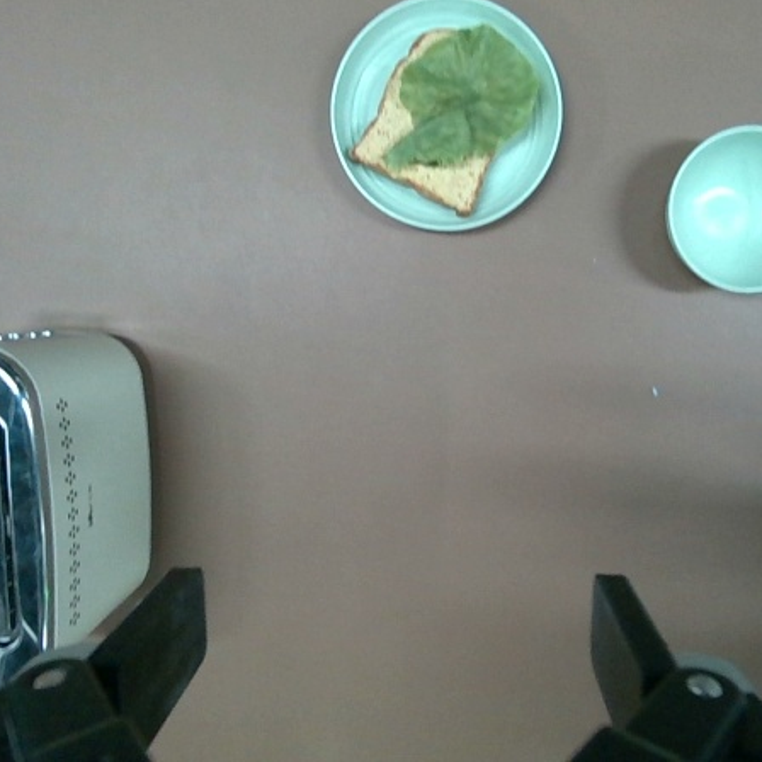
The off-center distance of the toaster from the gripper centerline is 0.274 meters left.
